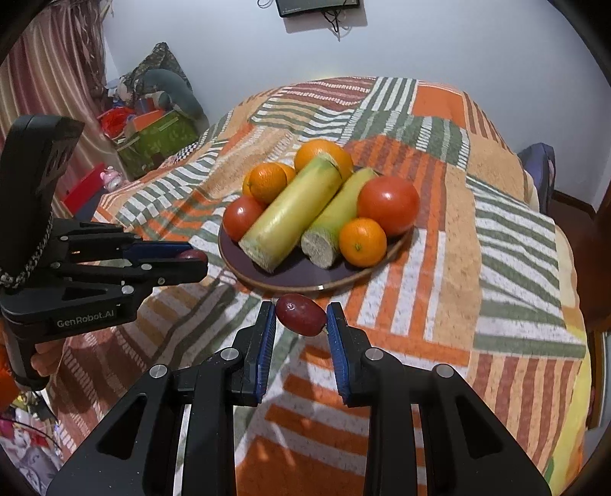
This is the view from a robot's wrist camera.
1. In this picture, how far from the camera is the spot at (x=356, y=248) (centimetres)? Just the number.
15.6
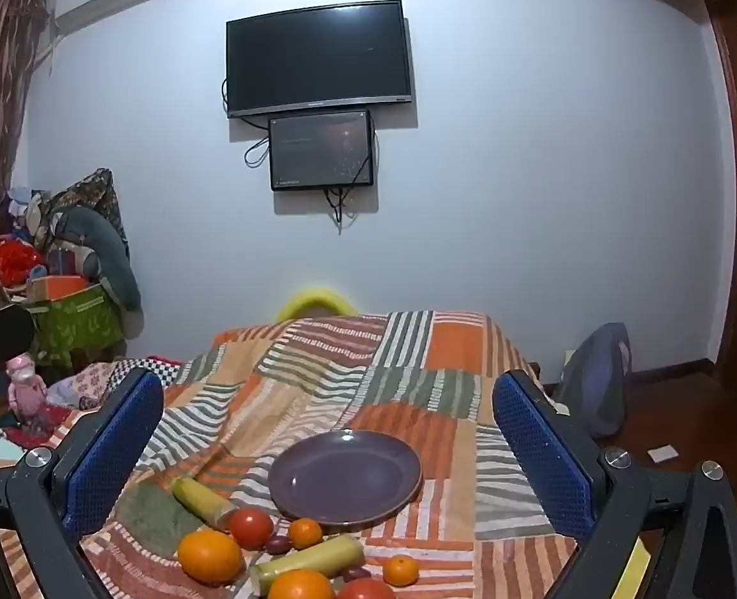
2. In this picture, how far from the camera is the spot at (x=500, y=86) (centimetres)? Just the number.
133.5
